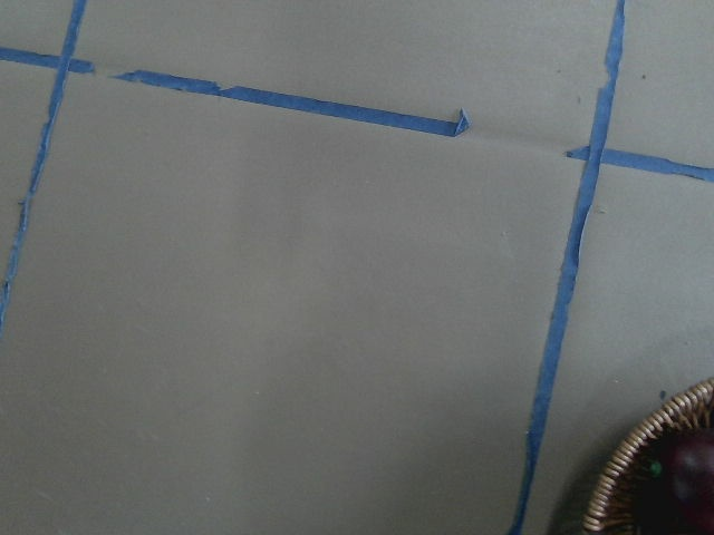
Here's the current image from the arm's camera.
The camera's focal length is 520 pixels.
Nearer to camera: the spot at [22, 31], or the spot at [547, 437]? spot at [547, 437]
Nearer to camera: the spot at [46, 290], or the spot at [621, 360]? spot at [621, 360]
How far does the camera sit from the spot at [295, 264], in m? 0.365
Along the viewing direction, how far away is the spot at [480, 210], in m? 0.351
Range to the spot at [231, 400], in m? 0.364
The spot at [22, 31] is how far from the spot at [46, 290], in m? 0.205
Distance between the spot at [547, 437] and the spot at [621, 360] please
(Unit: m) 0.069
